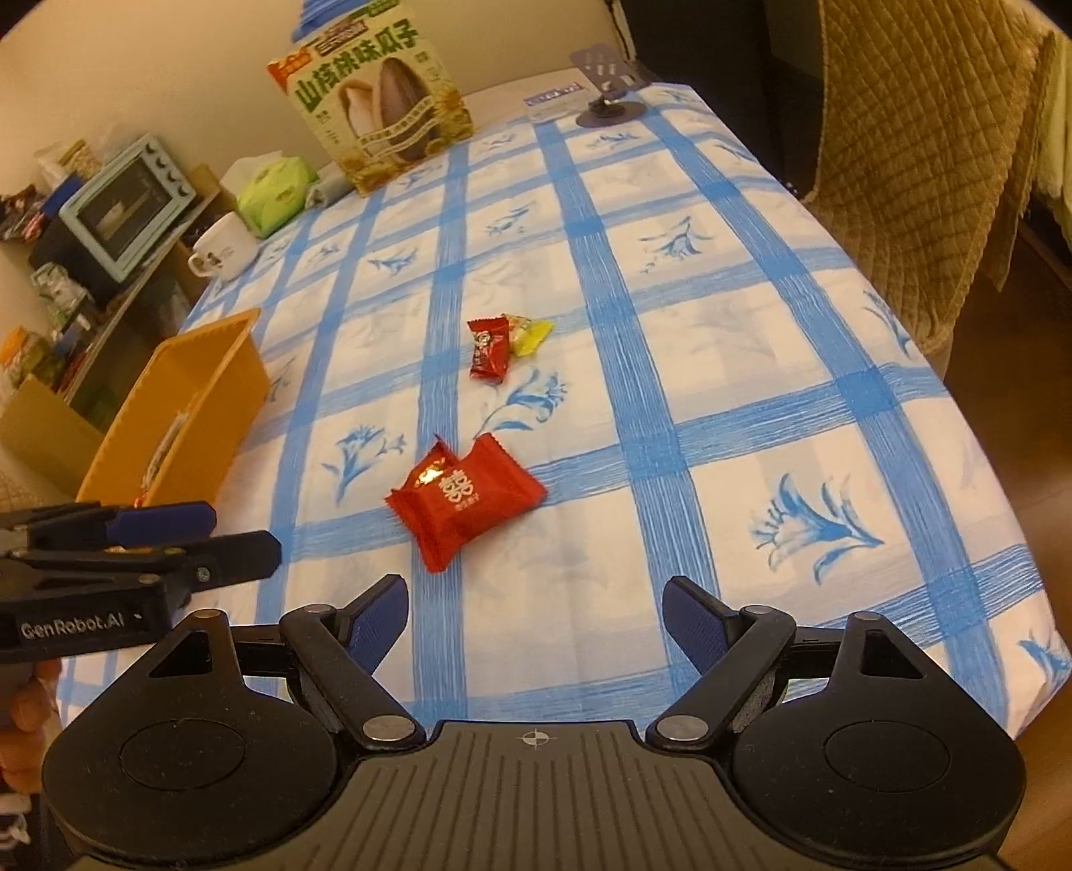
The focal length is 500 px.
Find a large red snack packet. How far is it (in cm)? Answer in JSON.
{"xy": [478, 491], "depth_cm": 23.5}
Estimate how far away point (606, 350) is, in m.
0.285
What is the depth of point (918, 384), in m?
0.205
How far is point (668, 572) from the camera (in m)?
0.207
